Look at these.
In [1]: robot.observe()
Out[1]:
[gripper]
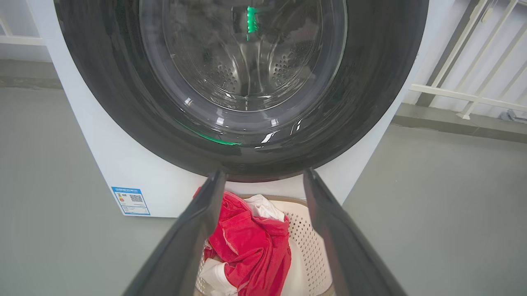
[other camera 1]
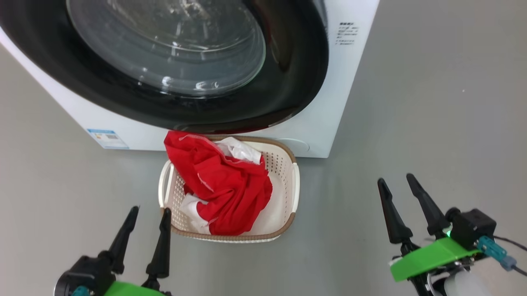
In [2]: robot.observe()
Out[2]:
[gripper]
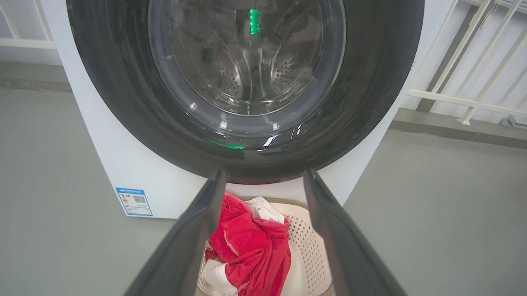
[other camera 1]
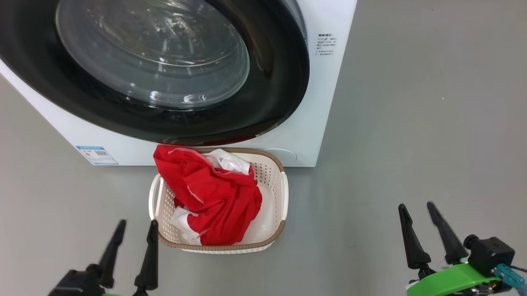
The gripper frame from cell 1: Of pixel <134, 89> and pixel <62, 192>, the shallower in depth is pixel <134, 89>.
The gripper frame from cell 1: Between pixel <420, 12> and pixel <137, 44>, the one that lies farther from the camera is pixel <137, 44>.
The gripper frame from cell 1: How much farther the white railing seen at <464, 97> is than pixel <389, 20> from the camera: 102.6 centimeters.
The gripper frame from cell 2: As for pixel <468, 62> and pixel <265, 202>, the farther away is pixel <468, 62>.
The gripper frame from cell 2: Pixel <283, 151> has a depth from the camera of 39.0 centimeters.
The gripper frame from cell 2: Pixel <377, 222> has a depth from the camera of 71.0 centimeters.
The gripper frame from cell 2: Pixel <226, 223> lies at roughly 45.9 centimeters from the camera.
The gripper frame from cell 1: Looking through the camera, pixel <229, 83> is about 38.4 centimeters away.
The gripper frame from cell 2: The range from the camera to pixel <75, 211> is 58.0 centimeters.
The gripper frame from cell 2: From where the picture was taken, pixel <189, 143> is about 38.1 centimeters away.
